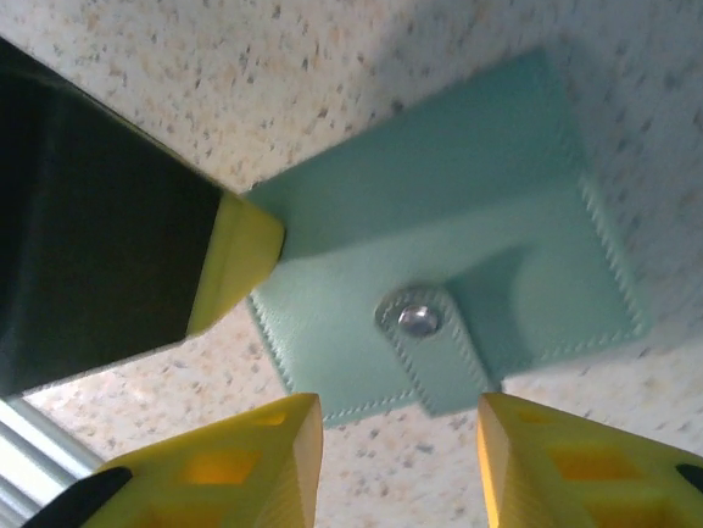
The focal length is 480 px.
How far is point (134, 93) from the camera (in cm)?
15.9
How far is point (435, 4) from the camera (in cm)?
12.8
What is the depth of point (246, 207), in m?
0.107
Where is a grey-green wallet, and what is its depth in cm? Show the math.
Position in the image: (453, 262)
Endpoints: (261, 332), (595, 188)
Size in the image = √((595 - 261)² + (332 - 188)²) = 364 px
Real size ≈ 10.1 cm
Distance = focal length · real size / size in the image = 480 · 10.1 / 364 = 13.3 cm
